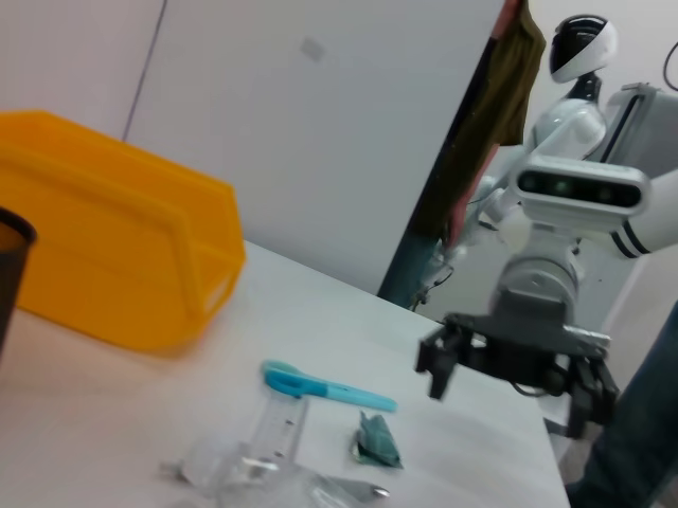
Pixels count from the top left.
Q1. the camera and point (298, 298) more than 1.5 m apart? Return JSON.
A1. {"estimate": false}

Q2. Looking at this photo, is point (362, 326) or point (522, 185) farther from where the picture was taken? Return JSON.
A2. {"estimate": "point (362, 326)"}

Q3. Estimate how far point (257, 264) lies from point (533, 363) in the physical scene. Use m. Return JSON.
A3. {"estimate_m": 0.410}

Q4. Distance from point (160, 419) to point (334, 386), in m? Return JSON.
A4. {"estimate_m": 0.161}

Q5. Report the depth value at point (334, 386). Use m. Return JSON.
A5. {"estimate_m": 0.532}

